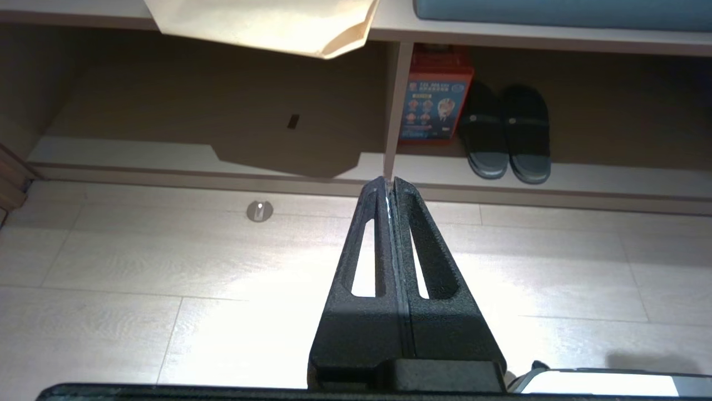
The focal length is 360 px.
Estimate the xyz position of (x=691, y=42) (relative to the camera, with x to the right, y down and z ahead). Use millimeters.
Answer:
(441, -211, 476)

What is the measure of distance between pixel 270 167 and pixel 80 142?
0.441 metres

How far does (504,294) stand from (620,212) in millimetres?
363

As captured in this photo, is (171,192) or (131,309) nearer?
(131,309)

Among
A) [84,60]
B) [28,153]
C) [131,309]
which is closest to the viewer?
[131,309]

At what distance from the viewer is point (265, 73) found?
0.920 metres

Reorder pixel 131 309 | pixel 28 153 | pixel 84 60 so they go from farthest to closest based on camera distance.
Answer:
pixel 84 60 > pixel 28 153 > pixel 131 309

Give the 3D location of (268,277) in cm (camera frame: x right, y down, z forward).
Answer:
(-18.0, 15.2, 74.0)

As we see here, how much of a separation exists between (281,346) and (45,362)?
1.404ft

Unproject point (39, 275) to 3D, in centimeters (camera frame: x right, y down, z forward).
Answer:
(-64.6, 14.8, 73.0)

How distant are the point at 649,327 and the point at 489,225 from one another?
35.5cm

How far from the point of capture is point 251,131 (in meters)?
0.836

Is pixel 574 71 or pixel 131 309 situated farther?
pixel 574 71

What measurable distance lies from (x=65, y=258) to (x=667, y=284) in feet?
4.126

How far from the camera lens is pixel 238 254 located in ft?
2.506

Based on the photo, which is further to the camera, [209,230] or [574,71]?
[574,71]

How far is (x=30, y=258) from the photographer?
74.8 cm

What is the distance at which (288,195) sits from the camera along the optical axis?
0.834 meters

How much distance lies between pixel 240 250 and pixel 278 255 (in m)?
0.085

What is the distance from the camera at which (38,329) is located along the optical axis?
2.229 feet

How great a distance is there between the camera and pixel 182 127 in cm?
83.6

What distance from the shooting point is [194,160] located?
31.29 inches

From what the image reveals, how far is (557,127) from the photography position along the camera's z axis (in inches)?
33.55
